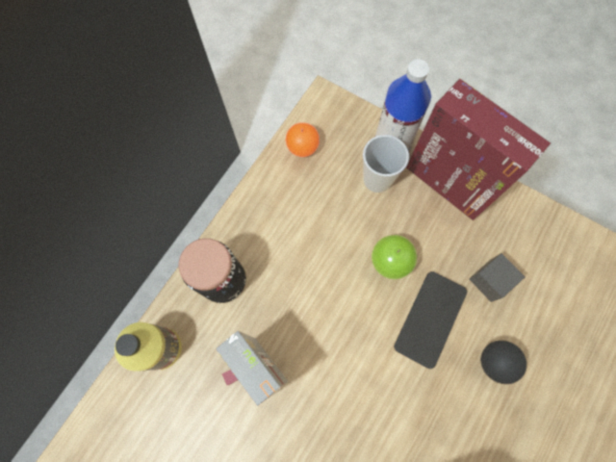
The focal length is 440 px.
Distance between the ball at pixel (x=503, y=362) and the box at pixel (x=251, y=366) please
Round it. 38 cm
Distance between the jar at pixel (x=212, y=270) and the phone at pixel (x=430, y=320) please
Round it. 37 cm
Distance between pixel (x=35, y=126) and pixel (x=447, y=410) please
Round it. 84 cm
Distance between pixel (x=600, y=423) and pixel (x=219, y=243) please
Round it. 66 cm
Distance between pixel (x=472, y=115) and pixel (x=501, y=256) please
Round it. 24 cm
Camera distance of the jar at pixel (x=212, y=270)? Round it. 63 cm
